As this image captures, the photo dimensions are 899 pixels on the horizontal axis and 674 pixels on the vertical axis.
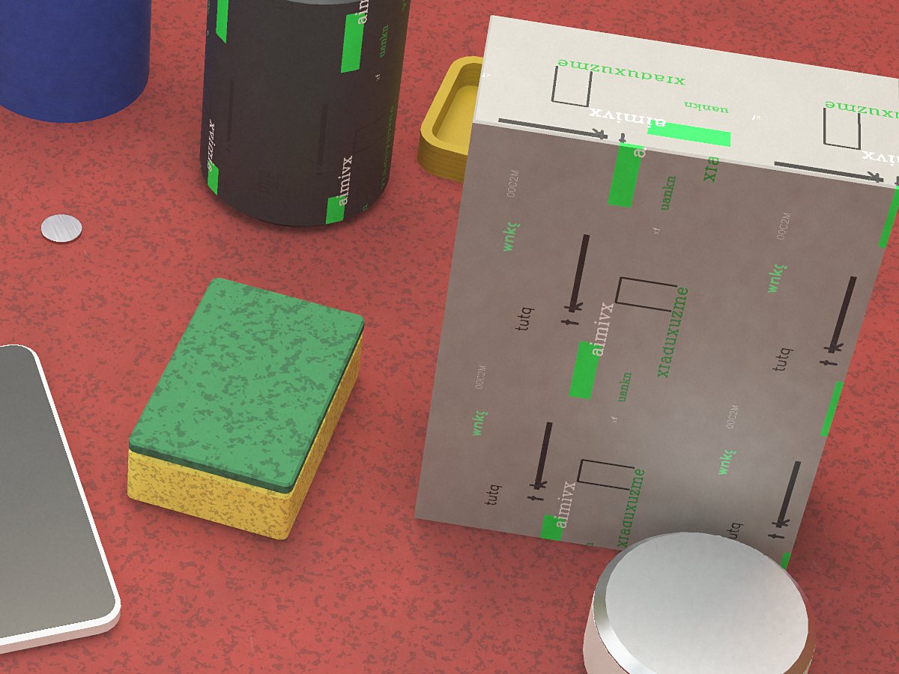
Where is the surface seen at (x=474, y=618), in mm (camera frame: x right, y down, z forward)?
(10, 109, 961)

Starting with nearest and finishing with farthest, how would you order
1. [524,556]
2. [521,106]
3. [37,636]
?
1. [521,106]
2. [37,636]
3. [524,556]

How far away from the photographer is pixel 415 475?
3.321 ft

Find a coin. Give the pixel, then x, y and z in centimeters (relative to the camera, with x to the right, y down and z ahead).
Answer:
(61,229), at (-17.1, -4.7, 109.3)

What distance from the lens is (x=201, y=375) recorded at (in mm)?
992

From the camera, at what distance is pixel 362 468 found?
1012mm

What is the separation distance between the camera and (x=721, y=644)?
91.9cm

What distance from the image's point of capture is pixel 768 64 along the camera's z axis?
0.895 metres

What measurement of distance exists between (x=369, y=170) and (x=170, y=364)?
157 millimetres

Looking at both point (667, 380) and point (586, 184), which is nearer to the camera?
point (586, 184)

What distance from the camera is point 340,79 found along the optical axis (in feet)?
3.451

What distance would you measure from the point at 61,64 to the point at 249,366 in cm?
20.8

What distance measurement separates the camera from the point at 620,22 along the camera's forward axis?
1253 mm

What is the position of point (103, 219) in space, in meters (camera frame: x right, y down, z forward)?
(-0.154, -0.052, 1.103)

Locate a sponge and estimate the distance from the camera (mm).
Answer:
(246,408), 982 mm

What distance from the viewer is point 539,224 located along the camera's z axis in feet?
2.893

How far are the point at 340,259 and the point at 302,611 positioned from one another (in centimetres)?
20.4

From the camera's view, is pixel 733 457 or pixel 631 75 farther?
pixel 733 457

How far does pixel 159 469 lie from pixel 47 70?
0.805 feet
